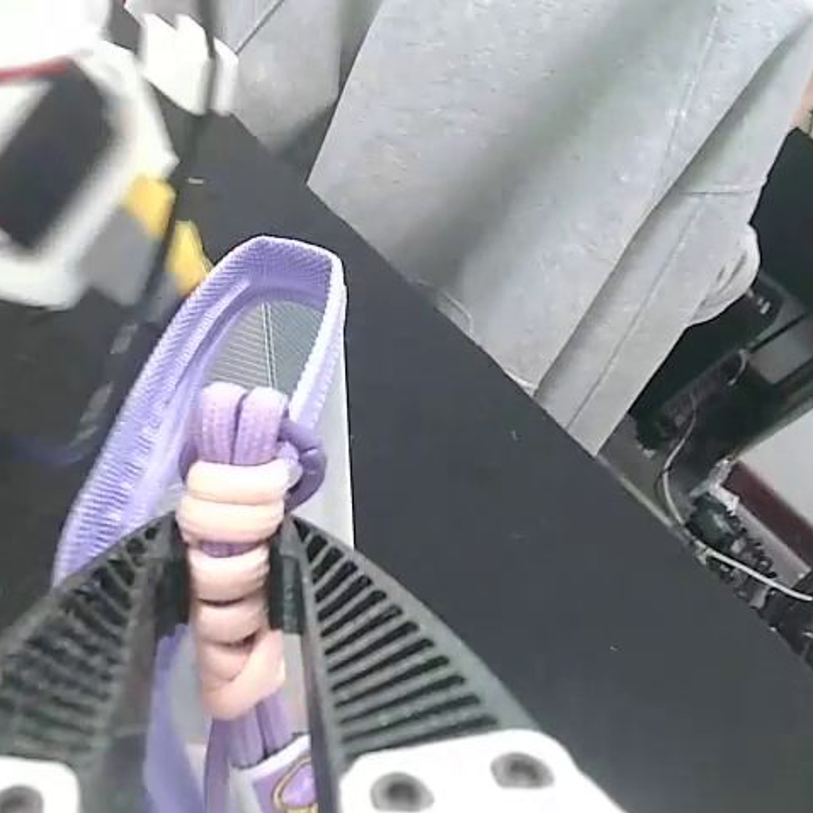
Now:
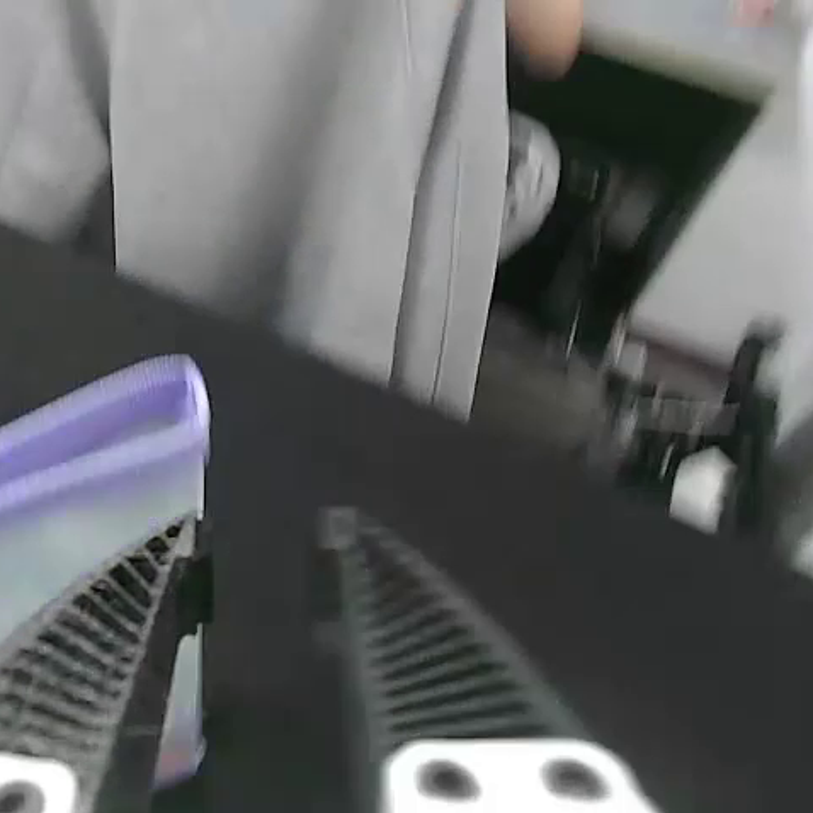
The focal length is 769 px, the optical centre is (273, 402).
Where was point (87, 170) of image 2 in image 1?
[310, 100]
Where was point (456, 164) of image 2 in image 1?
[685, 226]
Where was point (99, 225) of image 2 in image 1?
[295, 160]
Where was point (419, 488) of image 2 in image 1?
[536, 525]
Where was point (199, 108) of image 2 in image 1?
[452, 79]
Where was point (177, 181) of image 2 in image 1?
[396, 143]
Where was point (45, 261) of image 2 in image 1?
[243, 172]
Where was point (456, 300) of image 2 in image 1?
[621, 360]
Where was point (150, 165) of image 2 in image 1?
[376, 119]
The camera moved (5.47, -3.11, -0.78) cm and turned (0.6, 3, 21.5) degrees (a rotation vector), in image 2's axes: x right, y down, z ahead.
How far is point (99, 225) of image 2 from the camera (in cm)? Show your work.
In image 1: (295, 160)
Lens distortion: small
With the camera's turn undone = (295, 160) rotated by (-0.6, -3, -21.5) degrees = (167, 184)
Shift in x = 167 - 99 = 68 px
Pixels from centre = 167 - 273 = -106 px
Depth = (focal length × move right - pixels from centre × move ahead) / shift = (769 × 5.47 - (-106) × (-0.78)) / 68 = (4206.43 - 82.68) / 68 = 4123.75 / 68 = 60.6 cm
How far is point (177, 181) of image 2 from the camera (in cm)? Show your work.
In image 1: (396, 143)
Lens distortion: small
With the camera's turn undone = (396, 143) rotated by (-0.6, -3, -21.5) degrees = (255, 133)
Shift in x = 255 - 177 = 78 px
Pixels from centre = 255 - 273 = -18 px
Depth = (focal length × move right - pixels from centre × move ahead) / shift = (769 × 5.47 - (-18) × (-0.78)) / 78 = (4206.43 - 14.04) / 78 = 4192.39 / 78 = 53.7 cm
